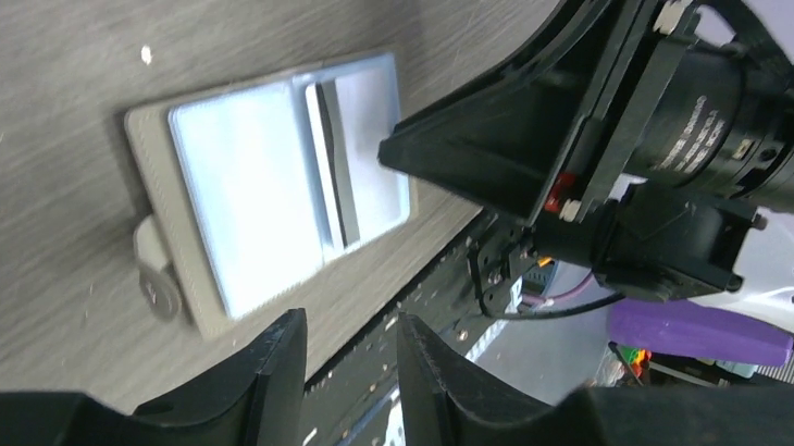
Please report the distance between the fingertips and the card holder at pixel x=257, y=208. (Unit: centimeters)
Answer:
Looks like 8.7 cm.
